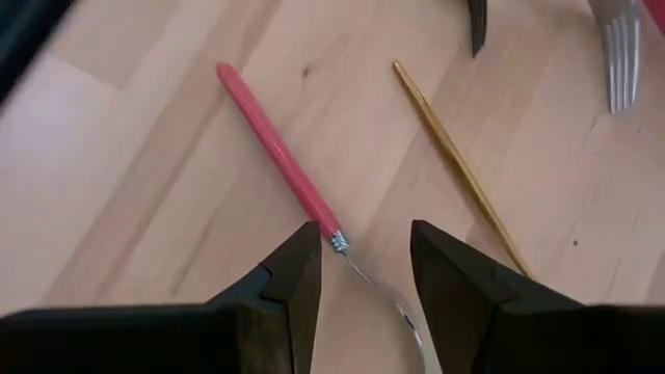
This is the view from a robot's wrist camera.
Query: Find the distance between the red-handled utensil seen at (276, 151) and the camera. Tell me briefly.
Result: From the lens, the red-handled utensil seen at (276, 151) is about 16.2 centimeters away.
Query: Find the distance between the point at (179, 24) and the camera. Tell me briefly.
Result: From the lens, the point at (179, 24) is about 17.5 centimeters away.
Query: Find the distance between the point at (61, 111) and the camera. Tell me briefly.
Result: From the lens, the point at (61, 111) is about 16.7 centimeters away.
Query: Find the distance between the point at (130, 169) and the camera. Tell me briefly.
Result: From the lens, the point at (130, 169) is about 16.5 centimeters away.
